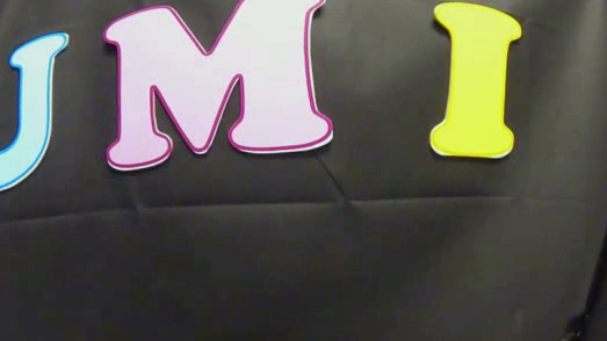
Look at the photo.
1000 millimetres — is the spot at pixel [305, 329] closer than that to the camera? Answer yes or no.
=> Yes
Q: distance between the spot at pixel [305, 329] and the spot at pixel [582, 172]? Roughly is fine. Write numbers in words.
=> Five hundred ninety-nine millimetres
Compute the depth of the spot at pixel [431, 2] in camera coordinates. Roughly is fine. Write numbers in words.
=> Five hundred sixty-seven millimetres
